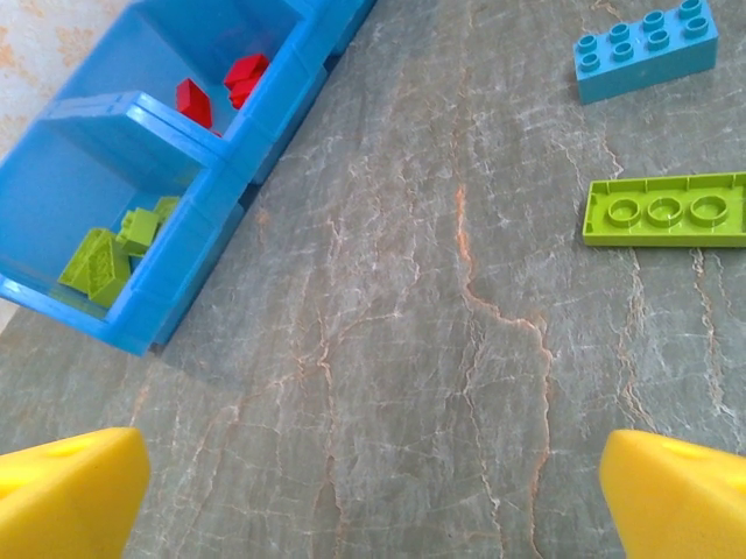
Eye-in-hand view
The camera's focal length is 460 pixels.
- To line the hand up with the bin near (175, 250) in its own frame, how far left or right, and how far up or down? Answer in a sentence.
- The sideways and vertical offset from the gripper's axis to the bin near (175, 250) is 14.1 cm to the left and 5.0 cm down.
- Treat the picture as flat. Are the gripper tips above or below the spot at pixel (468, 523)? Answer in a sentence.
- In the picture, the gripper tips are above the spot at pixel (468, 523).
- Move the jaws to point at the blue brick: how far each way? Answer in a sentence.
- I'd say 14.2 cm to the right and 7.8 cm up.
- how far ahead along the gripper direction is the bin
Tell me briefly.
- 22.9 cm more.
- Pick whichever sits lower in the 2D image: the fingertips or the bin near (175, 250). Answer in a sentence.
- The fingertips are lower in the 2D image.
